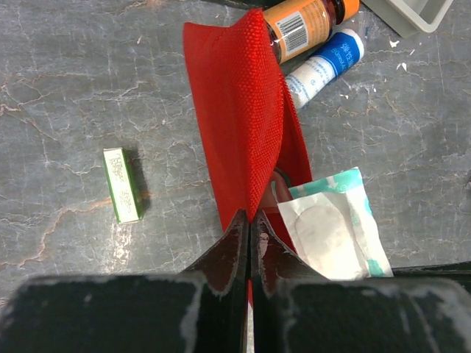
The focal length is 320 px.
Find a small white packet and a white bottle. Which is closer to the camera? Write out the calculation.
Small white packet: pixel (328, 218), depth ≈ 14.3 cm
White bottle: pixel (339, 54), depth ≈ 27.3 cm
Comparison: 14.3 < 27.3
Closer: small white packet
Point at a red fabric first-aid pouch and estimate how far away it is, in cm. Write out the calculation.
Location: (248, 123)
Edge pixels: (226, 27), (264, 191)
Size in pixels = √((264 - 226)² + (191 - 27)²) = 168 px
Real size ≈ 6.2 cm
Depth = focal length × real size / size in pixels = 320 × 6.2 / 168 = 11.8 cm
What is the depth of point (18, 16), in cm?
25.1
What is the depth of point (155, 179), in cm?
27.8
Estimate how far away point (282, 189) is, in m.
0.164
